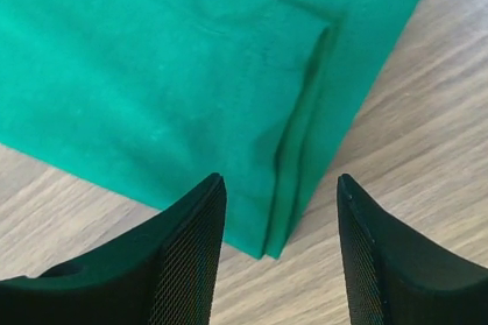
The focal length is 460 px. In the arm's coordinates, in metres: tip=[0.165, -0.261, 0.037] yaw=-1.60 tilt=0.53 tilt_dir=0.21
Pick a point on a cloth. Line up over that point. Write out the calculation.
Cloth: pixel (153, 16)
Where the gripper would land: (291, 148)
Gap right in the image ≈ -0.048 m
Gap up in the image ≈ 0.048 m
Image right, in the arm's axes = (cos(yaw), sin(yaw)) = (cos(-1.60), sin(-1.60)) = (-0.029, -1.000)
Image up, in the arm's axes = (-sin(yaw), cos(yaw)) = (1.000, -0.029)
Move = gap right * image right + gap up * image up = -0.048 * (-0.029, -1.000) + 0.048 * (1.000, -0.029) = (0.049, 0.047) m
Goal = tip + move = (0.165, -0.261) + (0.049, 0.047) = (0.214, -0.214) m
Length of the move = sqrt(0.049^2 + 0.047^2) = 0.068 m
Lined up before the move (within 0.02 m)? 0.068 >= 0.02, so no
